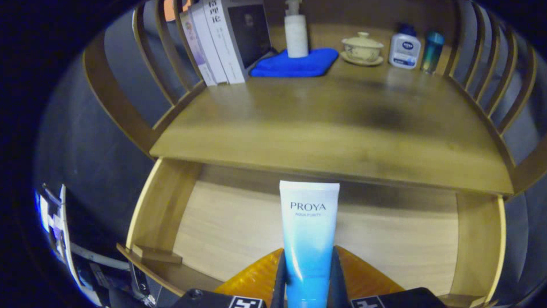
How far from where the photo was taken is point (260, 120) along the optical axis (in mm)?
229

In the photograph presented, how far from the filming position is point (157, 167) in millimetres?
250

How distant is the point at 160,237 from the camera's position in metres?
0.237

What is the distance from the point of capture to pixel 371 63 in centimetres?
28.6

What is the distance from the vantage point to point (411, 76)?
265 millimetres

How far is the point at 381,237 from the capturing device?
0.193 m

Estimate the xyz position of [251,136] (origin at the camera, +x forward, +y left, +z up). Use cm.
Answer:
(21.2, 2.6, 2.3)

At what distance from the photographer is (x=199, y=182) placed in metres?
0.339

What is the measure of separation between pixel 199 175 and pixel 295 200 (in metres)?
0.287

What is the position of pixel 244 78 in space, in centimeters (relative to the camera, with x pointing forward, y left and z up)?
(32.0, 6.1, 16.2)

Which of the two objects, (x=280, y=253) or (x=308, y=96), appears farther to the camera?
(x=308, y=96)

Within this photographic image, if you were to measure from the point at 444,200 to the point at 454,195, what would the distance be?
2.8 centimetres

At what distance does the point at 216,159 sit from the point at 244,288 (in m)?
0.154

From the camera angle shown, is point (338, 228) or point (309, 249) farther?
point (338, 228)

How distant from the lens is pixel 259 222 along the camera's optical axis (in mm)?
260

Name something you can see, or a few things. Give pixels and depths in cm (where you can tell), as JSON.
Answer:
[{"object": "white-to-blue cosmetic tube", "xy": [307, 244], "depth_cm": 11.0}, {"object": "pulled-out wooden drawer", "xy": [225, 231], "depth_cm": 26.1}, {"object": "saucer", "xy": [361, 62], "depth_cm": 29.3}, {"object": "blue cloth", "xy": [295, 63], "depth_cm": 30.5}, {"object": "wooden countertop", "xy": [336, 128], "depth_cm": 19.2}, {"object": "white pump bottle", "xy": [295, 30]}]

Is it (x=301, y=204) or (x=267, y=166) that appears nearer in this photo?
(x=301, y=204)

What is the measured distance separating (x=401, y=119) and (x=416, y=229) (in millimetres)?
180
